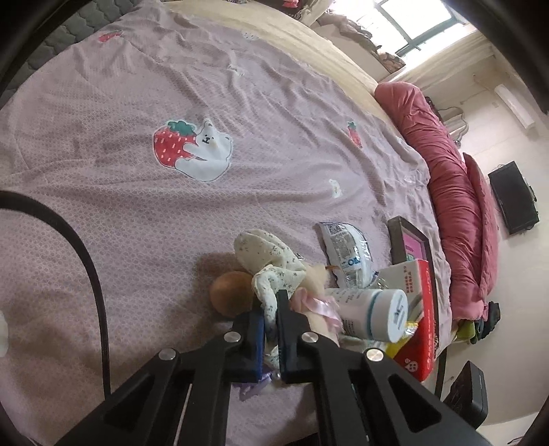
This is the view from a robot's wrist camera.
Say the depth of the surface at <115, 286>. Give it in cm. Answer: Approximately 12.3 cm
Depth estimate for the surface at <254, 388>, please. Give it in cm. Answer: Approximately 15.1 cm
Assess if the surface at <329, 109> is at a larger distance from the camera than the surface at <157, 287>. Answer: Yes
